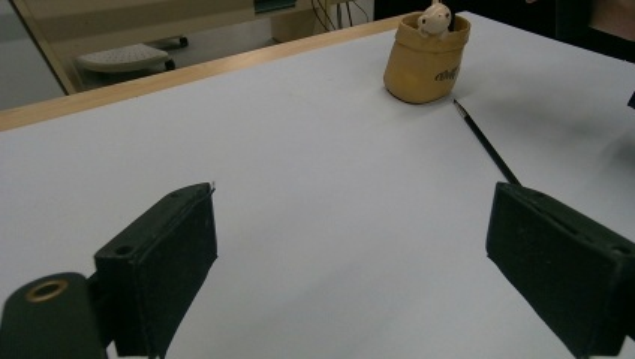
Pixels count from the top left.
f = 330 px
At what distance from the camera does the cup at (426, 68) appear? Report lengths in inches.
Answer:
13.4 inches
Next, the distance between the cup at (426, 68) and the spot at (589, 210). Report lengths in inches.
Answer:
7.6 inches
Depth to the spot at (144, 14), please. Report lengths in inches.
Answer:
49.2 inches
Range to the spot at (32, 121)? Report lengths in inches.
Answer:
14.8 inches
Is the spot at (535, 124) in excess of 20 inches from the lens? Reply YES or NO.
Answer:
NO
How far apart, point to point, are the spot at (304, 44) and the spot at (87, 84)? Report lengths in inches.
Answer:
65.9 inches
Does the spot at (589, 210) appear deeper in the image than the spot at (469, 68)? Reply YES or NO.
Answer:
NO
